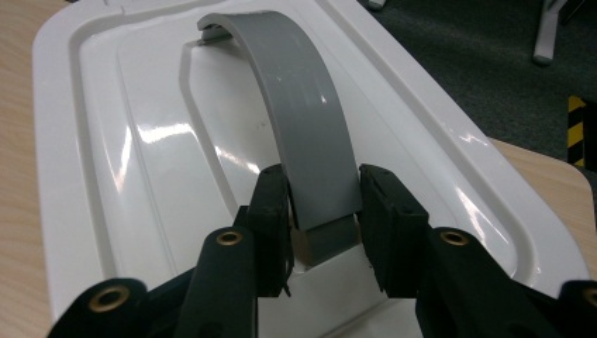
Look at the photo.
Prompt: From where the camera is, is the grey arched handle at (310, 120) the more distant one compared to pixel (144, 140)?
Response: No.

